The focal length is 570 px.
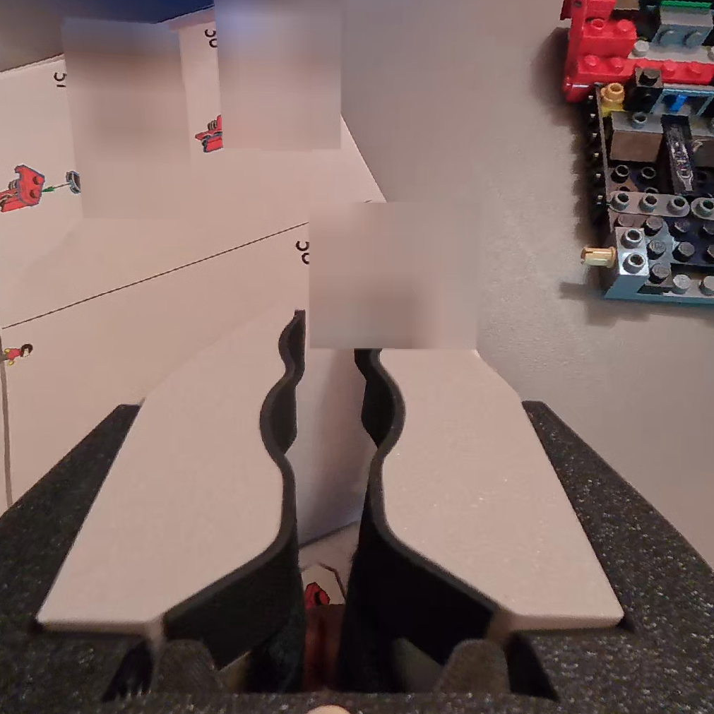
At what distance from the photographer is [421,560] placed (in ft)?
0.229

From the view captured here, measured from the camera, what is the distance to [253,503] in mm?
77

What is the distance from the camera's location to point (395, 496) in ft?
0.256

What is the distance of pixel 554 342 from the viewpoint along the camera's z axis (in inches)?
6.47

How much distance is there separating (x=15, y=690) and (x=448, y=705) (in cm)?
4.3

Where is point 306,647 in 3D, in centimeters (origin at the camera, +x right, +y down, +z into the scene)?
(-1.2, 6.8, 13.3)

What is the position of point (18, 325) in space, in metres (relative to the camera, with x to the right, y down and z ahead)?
(-0.099, -0.009, 0.162)

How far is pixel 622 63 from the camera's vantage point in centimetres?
18.1

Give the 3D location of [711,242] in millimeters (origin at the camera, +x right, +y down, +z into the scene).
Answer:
(101, -33, 166)

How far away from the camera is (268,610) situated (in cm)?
7.3

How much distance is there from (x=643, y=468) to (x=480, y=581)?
0.103 meters

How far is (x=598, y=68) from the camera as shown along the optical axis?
18.2 cm

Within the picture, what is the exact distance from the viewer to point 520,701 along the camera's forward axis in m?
0.053

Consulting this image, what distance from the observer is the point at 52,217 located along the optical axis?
0.175 metres
